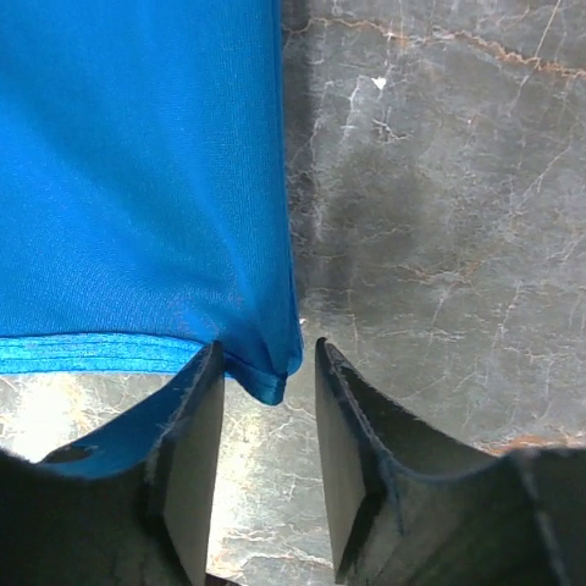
Measured left/right from the fingertips, the blue cloth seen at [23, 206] sits 71 mm to the left.
